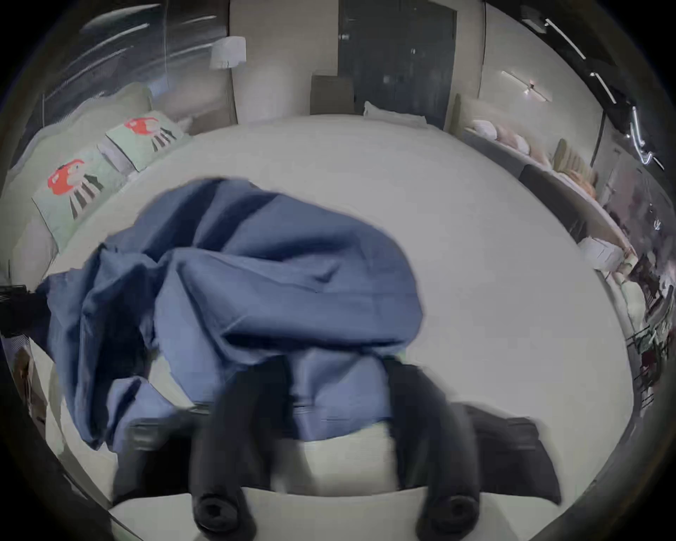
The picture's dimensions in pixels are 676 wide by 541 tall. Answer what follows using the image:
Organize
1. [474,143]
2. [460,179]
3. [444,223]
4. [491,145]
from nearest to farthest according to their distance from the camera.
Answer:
[444,223], [460,179], [491,145], [474,143]

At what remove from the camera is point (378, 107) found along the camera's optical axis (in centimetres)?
194.3

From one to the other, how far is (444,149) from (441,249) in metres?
0.52

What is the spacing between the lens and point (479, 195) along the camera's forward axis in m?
0.27

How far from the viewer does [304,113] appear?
196.1 cm

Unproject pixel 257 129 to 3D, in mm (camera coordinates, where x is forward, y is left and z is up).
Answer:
(653, 337, 592)

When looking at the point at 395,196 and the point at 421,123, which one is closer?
the point at 395,196

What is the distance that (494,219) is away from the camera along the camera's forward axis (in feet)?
0.73

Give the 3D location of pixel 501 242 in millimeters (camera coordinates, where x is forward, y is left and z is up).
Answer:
(188, -199, 35)

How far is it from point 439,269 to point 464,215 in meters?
0.12

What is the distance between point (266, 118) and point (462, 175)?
8.855 feet

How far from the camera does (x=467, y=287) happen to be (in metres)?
0.14

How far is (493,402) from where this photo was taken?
8.0cm

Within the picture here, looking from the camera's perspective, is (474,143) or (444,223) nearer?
(444,223)

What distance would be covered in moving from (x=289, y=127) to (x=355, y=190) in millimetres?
608

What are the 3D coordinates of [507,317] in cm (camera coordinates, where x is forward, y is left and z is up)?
(12.3, -13.9, -3.8)

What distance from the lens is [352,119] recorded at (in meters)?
0.77

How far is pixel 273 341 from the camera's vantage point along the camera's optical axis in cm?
9.3

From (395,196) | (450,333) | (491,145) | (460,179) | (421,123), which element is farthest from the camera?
(491,145)

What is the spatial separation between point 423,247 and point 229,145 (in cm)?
62.6

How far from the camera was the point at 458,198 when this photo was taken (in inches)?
9.92

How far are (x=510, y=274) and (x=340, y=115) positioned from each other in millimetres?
1123

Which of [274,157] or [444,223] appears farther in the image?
[274,157]
